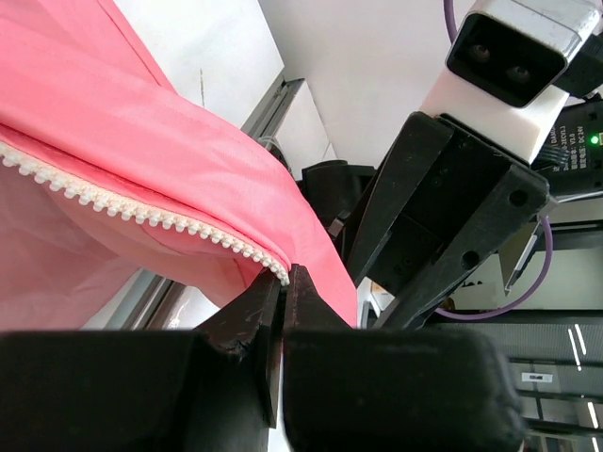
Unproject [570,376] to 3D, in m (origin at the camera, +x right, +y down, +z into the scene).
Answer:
(2.875, 1.569, 3.912)

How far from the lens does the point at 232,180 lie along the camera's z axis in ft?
0.413

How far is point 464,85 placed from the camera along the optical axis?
167mm

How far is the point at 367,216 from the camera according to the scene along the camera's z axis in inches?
6.84

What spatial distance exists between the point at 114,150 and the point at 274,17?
22.85 inches

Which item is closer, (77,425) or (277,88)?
(77,425)

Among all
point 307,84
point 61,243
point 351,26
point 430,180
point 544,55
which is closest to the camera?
point 544,55

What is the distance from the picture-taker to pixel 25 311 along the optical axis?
8.72 inches

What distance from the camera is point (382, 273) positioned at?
203 millimetres

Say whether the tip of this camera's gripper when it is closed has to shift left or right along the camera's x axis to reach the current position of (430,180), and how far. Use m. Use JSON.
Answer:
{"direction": "right", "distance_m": 0.069}

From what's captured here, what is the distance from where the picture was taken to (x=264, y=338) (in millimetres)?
79

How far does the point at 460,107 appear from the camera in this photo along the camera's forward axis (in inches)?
6.71

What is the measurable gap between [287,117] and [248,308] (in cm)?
51.9

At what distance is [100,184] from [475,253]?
6.00 inches

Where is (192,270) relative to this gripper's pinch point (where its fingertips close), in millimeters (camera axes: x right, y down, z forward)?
(-41, 1, 10)

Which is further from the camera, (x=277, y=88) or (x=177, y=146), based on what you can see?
(x=277, y=88)

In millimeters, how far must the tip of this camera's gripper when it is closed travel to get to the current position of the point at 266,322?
62

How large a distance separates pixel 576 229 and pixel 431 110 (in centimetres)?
350.8

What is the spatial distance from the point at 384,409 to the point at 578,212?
12.375 feet

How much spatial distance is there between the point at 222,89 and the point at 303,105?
224mm

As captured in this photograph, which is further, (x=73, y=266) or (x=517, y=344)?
(x=517, y=344)

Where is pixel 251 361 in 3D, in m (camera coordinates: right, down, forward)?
(-0.008, 0.022, 0.062)

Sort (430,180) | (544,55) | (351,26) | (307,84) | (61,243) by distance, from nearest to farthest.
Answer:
(544,55), (430,180), (61,243), (351,26), (307,84)

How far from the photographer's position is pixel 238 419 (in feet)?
0.202

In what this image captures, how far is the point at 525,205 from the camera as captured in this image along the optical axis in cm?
15.7

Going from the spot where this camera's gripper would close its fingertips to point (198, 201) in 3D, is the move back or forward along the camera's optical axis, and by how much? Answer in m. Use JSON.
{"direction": "back", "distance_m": 0.041}

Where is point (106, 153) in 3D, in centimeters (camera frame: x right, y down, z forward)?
(-5.4, -2.1, 10.2)
